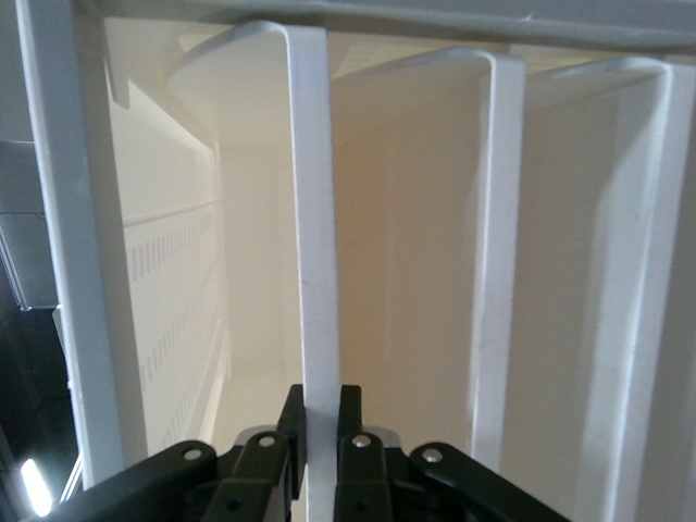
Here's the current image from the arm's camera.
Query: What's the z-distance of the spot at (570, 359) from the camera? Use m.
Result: approximately 0.201 meters
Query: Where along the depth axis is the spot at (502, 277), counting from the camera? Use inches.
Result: approximately 5.8 inches
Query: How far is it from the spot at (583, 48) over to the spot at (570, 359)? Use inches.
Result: approximately 5.3 inches
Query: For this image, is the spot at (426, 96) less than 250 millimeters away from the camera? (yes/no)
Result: yes
